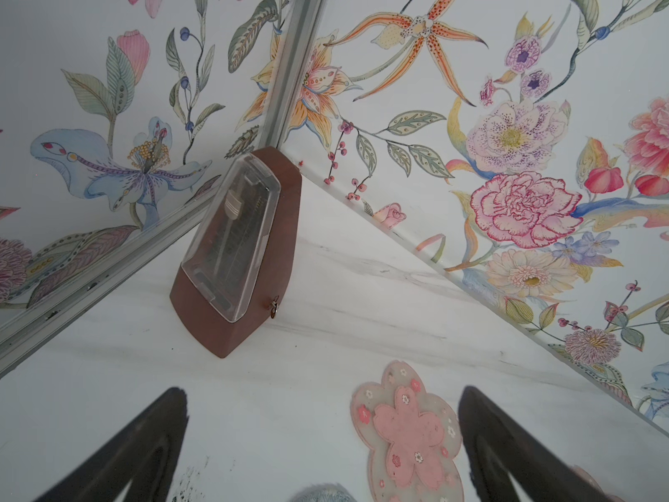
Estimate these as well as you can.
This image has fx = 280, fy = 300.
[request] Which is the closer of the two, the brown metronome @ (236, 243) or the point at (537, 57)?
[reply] That's the brown metronome @ (236, 243).
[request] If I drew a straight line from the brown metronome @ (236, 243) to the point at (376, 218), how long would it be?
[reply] It comes to 41 centimeters.
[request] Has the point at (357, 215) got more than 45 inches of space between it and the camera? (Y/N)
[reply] N
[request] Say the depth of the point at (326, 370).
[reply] Maybe 34 centimeters.
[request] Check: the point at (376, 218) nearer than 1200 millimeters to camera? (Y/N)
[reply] Y
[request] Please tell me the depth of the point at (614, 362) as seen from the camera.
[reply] The point at (614, 362) sits about 58 centimeters away.
